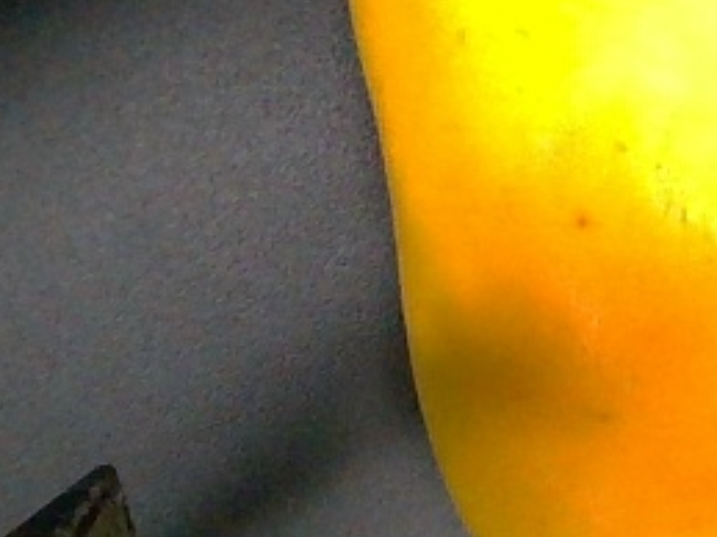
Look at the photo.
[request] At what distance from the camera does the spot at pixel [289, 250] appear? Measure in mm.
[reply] 152 millimetres
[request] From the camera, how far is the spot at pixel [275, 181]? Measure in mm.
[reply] 152 millimetres
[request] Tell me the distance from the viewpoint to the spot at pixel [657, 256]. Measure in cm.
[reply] 9.8 centimetres
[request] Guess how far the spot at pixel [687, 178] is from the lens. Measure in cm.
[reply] 9.6 centimetres
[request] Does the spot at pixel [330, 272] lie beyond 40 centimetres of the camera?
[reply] No
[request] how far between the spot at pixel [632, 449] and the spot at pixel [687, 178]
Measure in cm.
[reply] 2.6 centimetres
